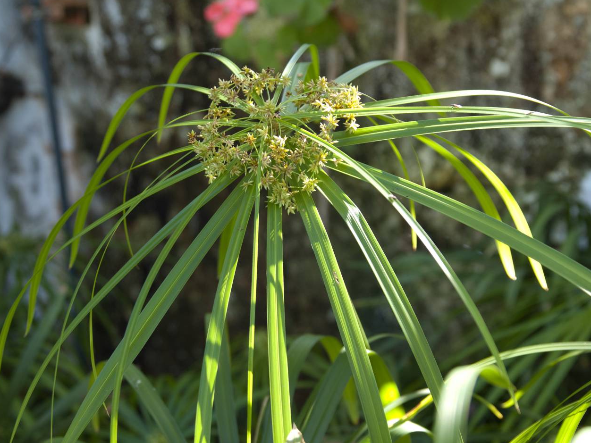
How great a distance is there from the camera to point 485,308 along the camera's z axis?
1428 mm

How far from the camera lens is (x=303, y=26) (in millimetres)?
1399

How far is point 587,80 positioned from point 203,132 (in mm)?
1249

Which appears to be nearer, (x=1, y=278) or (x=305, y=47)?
(x=305, y=47)

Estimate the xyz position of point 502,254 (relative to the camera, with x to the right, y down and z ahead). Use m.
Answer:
(0.20, 0.03, 0.55)

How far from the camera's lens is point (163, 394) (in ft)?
4.05

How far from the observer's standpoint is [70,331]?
458mm

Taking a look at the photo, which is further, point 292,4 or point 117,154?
point 292,4

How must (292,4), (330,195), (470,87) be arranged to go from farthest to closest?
(470,87) → (292,4) → (330,195)

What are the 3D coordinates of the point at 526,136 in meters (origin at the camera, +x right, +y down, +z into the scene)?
(0.61, -0.22, 1.47)

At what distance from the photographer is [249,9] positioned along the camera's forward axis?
57.6 inches

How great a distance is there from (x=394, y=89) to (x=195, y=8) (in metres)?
0.59

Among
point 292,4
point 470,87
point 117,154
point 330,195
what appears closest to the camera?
point 330,195

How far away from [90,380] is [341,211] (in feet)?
1.17

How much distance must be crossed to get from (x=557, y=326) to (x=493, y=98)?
2.06 ft

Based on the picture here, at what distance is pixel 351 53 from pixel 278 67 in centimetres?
22

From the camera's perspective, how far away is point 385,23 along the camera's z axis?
1.50m

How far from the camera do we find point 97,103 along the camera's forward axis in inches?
62.3

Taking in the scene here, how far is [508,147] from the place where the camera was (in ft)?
4.85

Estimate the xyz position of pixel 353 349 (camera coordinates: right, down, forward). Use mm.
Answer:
(43, 95, 417)

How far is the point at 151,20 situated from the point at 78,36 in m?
0.22

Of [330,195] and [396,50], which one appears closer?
[330,195]

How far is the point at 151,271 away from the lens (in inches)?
17.5
